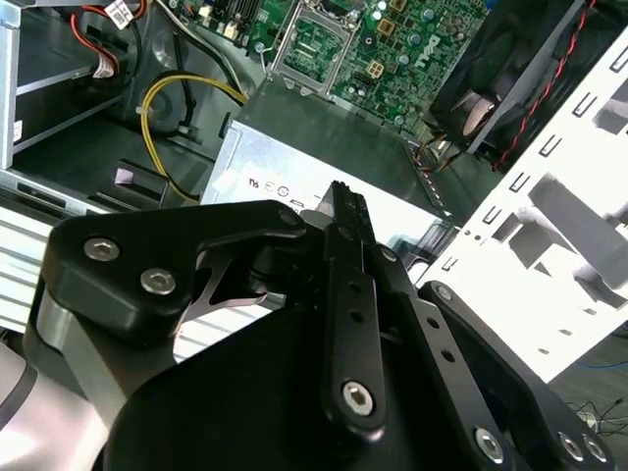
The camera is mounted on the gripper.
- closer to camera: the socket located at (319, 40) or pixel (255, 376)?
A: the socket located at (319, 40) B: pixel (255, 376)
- B
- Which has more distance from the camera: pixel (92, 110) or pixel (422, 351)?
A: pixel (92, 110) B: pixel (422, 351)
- A
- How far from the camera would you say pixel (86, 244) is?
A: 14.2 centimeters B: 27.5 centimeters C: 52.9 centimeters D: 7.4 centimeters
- D
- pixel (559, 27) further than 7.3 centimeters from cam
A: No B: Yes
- B
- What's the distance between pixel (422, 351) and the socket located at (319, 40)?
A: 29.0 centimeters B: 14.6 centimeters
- A
